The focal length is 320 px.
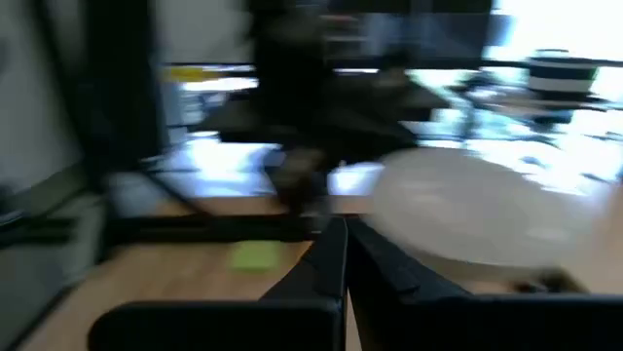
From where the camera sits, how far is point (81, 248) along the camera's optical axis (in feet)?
1.770

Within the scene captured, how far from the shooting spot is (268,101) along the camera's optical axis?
28.8cm

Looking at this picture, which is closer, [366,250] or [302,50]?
[366,250]

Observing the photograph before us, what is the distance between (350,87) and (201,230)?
0.481 m

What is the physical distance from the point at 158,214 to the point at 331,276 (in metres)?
0.702

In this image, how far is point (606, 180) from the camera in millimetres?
911

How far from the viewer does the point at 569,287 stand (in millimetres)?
533

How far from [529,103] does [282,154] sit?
213.2cm

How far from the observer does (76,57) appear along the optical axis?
1.604 ft

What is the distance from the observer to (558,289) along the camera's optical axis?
49.1 centimetres

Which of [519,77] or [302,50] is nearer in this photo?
[302,50]

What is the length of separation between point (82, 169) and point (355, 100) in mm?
529

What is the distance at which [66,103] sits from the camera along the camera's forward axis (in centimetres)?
49.6

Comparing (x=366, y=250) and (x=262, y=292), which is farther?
(x=262, y=292)

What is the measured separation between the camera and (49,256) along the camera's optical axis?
1.888 feet

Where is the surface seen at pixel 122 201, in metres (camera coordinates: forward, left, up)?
(0.606, 0.377, -0.048)

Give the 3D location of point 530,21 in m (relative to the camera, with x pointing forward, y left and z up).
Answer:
(2.754, -1.882, 1.361)
